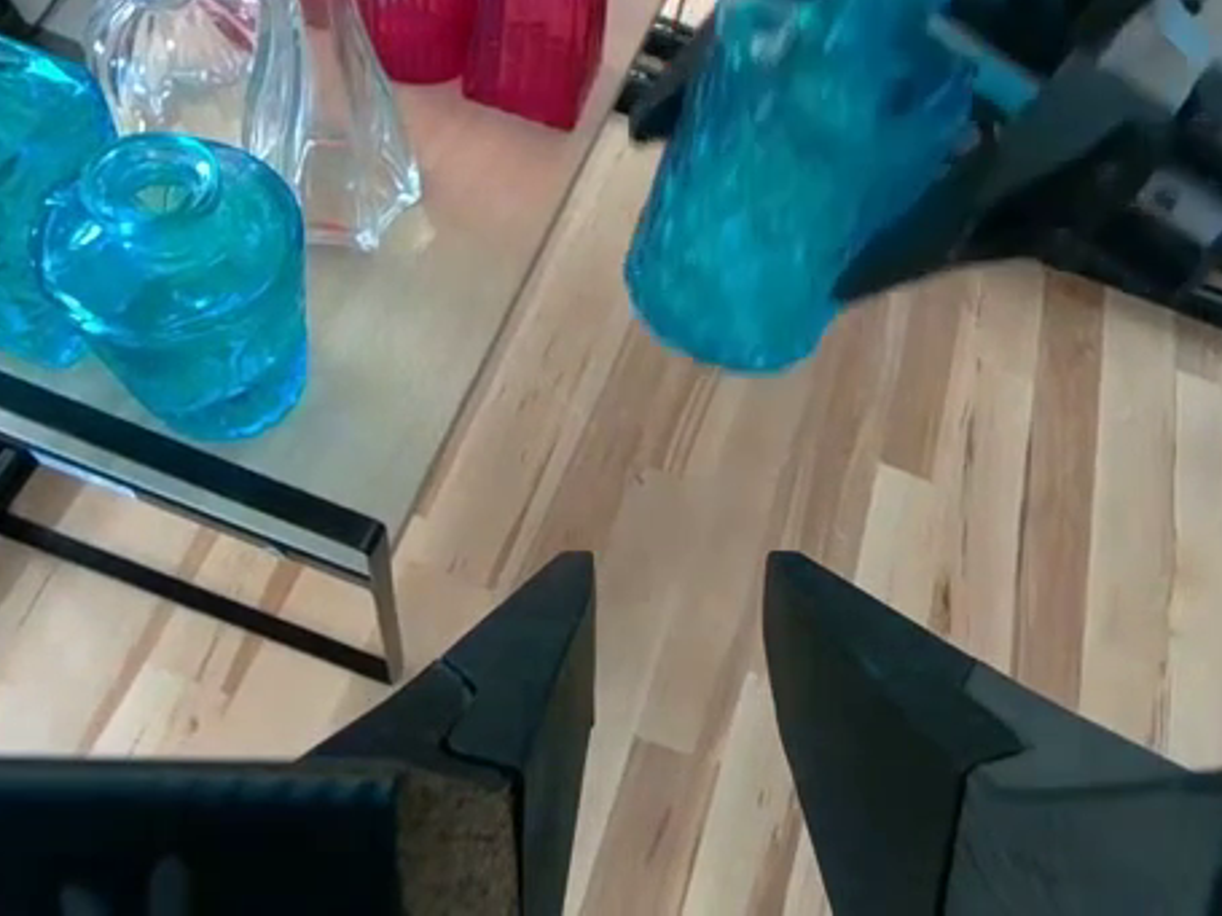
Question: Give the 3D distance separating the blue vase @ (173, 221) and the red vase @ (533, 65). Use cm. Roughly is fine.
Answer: roughly 19 cm

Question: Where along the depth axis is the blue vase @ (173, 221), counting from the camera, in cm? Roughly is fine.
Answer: roughly 23 cm

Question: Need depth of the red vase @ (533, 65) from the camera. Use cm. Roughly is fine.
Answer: roughly 36 cm

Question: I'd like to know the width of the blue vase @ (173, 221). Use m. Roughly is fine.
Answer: roughly 0.09 m

